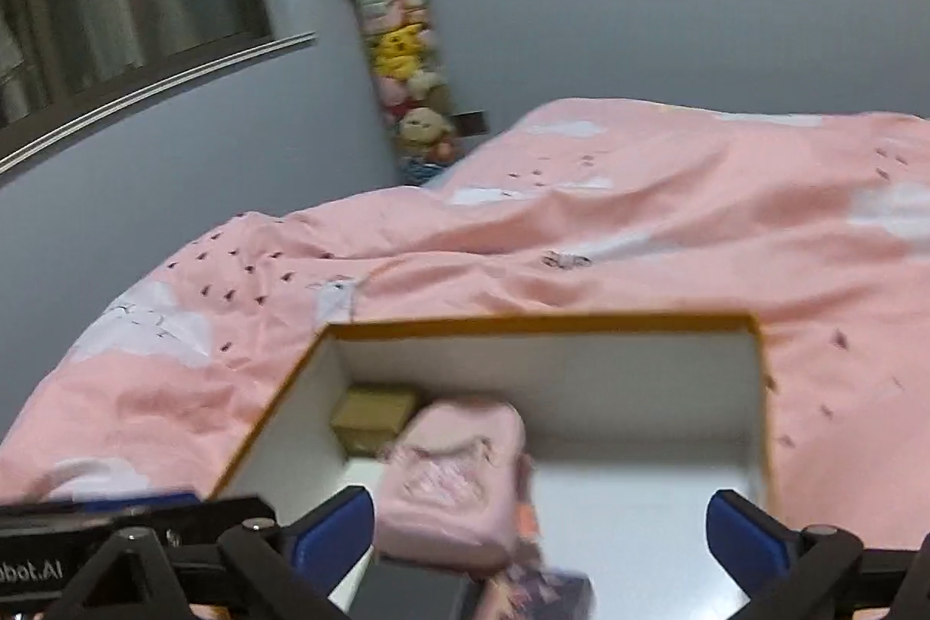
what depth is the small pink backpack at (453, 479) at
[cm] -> It's roughly 34.4 cm from the lens.
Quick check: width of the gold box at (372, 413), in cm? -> Somewhere near 6.4 cm.
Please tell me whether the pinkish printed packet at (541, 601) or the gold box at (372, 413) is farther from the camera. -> The gold box lies farther out.
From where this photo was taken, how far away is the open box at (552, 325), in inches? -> Roughly 13.9 in.
